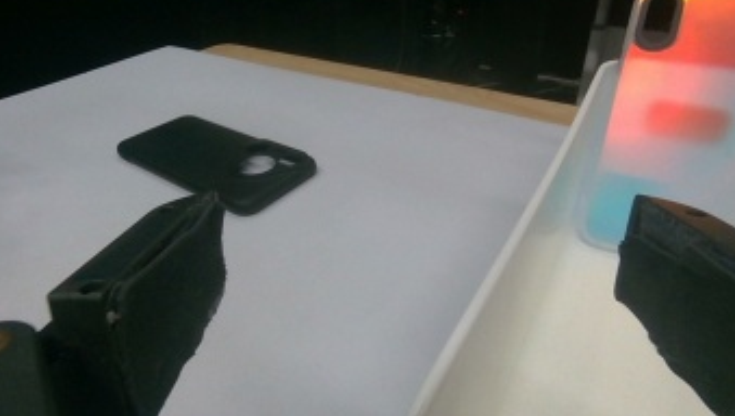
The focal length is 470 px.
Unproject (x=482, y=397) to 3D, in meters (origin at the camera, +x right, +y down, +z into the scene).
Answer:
(0.039, 0.064, 0.161)

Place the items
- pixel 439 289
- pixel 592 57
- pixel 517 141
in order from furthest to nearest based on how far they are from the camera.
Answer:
pixel 592 57 → pixel 517 141 → pixel 439 289

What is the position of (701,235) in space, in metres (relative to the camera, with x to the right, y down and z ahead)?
(0.054, 0.004, 0.075)

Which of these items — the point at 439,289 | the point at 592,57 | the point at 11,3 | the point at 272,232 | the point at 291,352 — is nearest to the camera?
the point at 291,352

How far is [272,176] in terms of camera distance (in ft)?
1.106

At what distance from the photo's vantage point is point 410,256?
277 mm

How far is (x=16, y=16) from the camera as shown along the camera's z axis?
963mm

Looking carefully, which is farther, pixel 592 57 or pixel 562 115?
pixel 592 57

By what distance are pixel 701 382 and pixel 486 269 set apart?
0.189 meters

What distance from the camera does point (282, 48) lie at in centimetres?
159.8

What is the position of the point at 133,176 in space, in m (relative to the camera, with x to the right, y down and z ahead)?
(-0.181, -0.024, 0.365)

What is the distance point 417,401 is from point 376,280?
0.163 meters

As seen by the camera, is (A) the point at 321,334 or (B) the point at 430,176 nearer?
(A) the point at 321,334

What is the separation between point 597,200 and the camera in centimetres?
27.2

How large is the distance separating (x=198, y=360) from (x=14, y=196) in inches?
9.24

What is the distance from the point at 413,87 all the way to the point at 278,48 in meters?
1.181

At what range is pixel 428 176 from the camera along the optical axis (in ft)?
1.145

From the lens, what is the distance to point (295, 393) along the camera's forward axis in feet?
0.681

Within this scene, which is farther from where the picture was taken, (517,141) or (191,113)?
(191,113)

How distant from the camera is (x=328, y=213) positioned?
0.315m

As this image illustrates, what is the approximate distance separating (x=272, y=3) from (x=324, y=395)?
60.00 inches

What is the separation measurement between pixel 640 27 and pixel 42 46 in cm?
119.2

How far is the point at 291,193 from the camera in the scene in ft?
1.102
